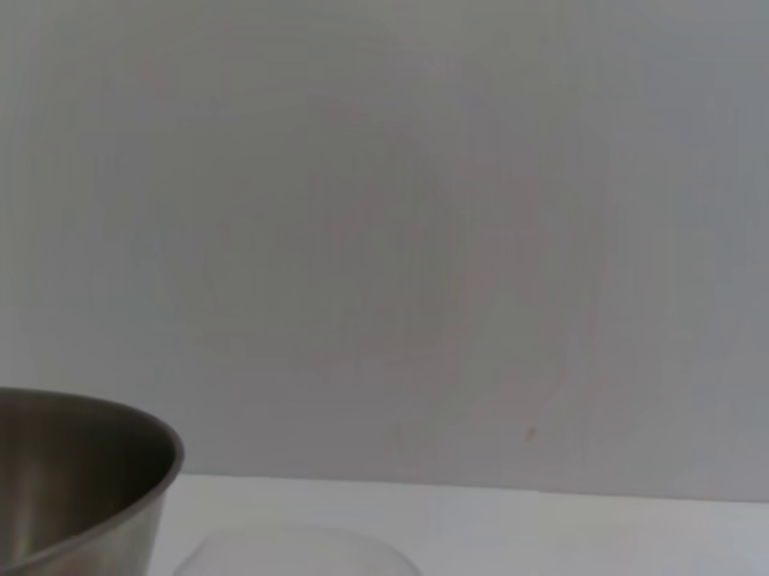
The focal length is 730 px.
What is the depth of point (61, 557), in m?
0.156
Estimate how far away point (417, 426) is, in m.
0.480
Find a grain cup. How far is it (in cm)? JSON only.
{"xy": [299, 553], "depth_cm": 38.5}
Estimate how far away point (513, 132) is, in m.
0.438
